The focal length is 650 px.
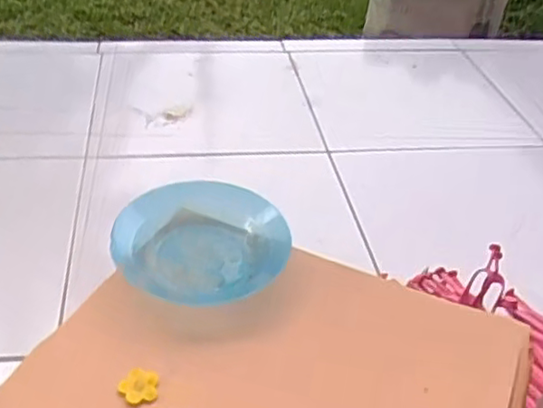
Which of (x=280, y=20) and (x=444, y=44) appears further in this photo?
(x=280, y=20)

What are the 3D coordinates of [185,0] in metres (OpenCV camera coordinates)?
(-0.288, -0.678, 2.120)

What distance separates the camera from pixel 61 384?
0.389 m

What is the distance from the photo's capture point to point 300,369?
0.416 metres

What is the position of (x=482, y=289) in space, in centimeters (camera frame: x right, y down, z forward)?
(23.9, 9.6, 74.4)

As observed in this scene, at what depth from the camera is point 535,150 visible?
1.101 metres

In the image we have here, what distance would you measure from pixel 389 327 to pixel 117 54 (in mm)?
971

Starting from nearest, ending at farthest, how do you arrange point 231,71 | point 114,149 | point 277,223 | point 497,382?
point 497,382, point 277,223, point 114,149, point 231,71

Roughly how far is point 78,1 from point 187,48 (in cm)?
89.4

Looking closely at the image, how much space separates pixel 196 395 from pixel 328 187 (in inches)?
29.00

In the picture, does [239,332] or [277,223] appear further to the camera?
[277,223]

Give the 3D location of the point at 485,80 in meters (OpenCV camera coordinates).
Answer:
(0.460, -0.266, 1.395)

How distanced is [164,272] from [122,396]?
99 mm

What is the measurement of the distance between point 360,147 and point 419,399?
0.677m

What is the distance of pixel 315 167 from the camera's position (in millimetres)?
1059

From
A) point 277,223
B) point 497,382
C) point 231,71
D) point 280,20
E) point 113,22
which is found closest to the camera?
point 497,382

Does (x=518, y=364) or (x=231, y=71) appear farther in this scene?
(x=231, y=71)

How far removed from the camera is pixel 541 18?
2074 mm

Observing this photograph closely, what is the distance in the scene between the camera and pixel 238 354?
0.421 metres

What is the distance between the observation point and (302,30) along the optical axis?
2100 mm

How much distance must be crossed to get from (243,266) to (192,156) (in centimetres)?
57.1

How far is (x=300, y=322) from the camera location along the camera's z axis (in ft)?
1.452

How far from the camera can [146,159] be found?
100.7 cm
